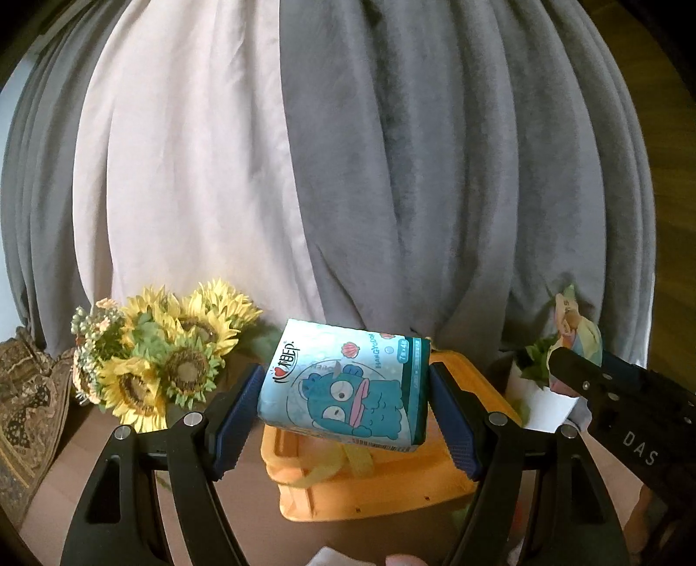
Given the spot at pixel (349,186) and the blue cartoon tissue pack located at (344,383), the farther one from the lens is the spot at pixel (349,186).
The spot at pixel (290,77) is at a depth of 12.5 inches.
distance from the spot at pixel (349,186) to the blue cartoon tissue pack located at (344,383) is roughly 11.5 inches
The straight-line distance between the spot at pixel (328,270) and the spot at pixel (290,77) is 13.4 inches.
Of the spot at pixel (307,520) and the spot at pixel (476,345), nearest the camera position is the spot at pixel (307,520).
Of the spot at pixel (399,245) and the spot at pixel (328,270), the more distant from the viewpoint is the spot at pixel (328,270).
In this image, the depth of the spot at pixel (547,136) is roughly 11.0 inches.
